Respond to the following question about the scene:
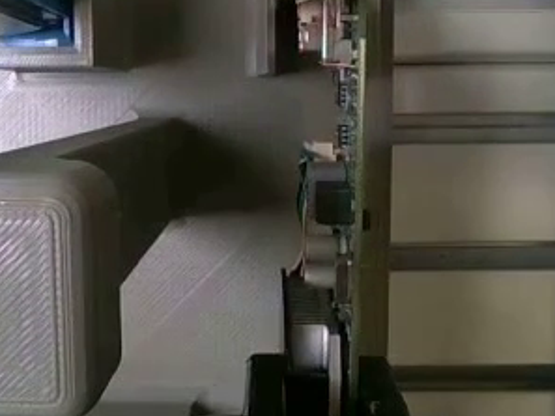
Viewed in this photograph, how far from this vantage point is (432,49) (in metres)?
0.22

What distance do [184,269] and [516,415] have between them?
11.4 cm

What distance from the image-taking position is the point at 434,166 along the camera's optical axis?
225 millimetres

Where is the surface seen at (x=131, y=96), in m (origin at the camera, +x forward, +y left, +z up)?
(0.215, 0.043, 0.033)

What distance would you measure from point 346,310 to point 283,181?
0.08 metres

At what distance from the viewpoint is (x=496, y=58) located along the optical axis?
0.22 metres

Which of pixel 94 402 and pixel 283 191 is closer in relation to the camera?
pixel 94 402

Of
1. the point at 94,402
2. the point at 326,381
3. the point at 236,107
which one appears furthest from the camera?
the point at 236,107

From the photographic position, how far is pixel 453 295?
23.1 cm

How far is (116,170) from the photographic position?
0.13 meters

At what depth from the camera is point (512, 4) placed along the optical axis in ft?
0.71

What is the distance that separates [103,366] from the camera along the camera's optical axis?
88 millimetres

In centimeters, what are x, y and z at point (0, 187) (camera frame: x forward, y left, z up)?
(7.9, 3.0, 0.2)

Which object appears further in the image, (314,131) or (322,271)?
(314,131)

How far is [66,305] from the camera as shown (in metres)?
0.08

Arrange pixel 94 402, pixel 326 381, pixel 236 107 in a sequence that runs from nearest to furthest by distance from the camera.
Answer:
pixel 94 402, pixel 326 381, pixel 236 107

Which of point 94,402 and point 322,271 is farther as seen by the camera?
point 322,271

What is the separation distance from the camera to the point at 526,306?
231mm

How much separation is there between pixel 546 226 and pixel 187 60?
120mm

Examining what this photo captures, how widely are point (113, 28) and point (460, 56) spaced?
10.3cm

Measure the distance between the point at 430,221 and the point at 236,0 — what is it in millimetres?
89

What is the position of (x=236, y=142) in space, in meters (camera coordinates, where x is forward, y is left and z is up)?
(0.217, 0.012, 0.019)
